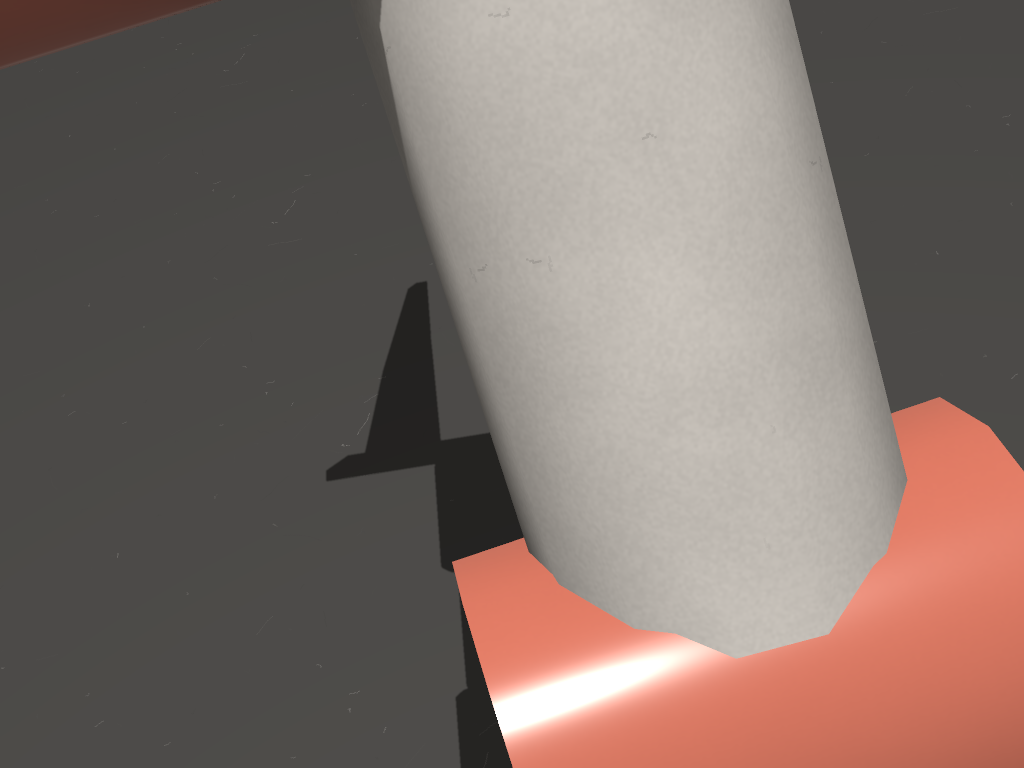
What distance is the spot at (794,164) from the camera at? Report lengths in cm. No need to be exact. around 17 cm
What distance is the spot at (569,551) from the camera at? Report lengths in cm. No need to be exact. around 18 cm
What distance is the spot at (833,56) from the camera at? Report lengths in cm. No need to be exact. around 70 cm
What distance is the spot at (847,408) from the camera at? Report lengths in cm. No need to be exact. around 17 cm
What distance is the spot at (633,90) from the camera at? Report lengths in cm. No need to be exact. around 16 cm
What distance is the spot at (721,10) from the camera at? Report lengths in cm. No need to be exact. around 16 cm
